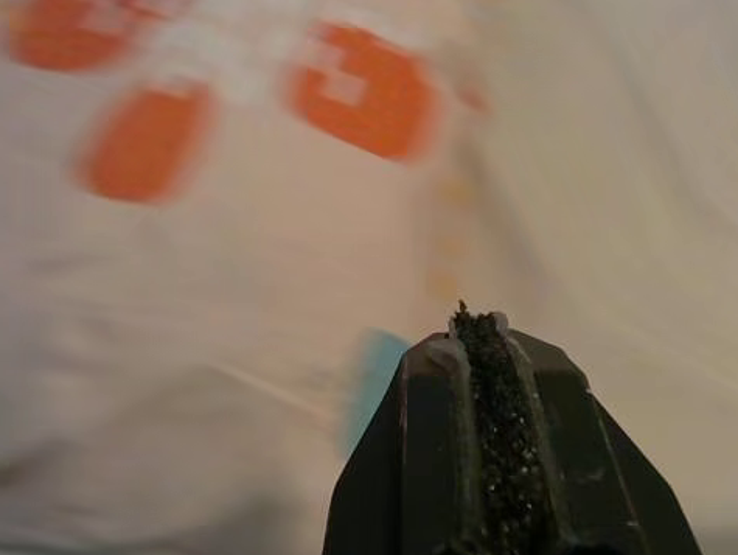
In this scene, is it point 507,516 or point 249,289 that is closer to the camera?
point 507,516

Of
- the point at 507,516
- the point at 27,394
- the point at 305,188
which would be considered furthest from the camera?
the point at 305,188

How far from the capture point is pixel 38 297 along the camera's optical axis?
0.195 metres

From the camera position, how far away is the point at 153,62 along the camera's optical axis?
0.240m

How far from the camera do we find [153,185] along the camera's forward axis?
21.9 centimetres

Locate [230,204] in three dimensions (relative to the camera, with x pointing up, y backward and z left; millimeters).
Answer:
(25, -221, 48)

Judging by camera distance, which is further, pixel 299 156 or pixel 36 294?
pixel 299 156

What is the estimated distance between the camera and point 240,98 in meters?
0.243

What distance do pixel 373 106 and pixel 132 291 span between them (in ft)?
0.399

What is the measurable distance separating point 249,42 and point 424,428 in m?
0.221

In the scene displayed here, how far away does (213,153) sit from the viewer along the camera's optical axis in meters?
0.236

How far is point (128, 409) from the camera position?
0.178 metres

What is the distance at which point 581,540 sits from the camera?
0.057m

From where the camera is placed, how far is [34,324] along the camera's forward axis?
190mm

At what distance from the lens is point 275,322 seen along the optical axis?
0.194m

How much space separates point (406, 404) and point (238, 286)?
5.26 inches

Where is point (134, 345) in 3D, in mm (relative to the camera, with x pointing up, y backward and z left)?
(-20, -187, 69)

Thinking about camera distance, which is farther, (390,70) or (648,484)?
(390,70)

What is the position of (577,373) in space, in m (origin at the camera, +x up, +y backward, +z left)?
(-0.013, -0.079, -0.027)

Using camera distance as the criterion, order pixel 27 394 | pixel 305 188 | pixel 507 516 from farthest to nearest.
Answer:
1. pixel 305 188
2. pixel 27 394
3. pixel 507 516

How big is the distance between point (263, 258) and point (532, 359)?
13.9cm
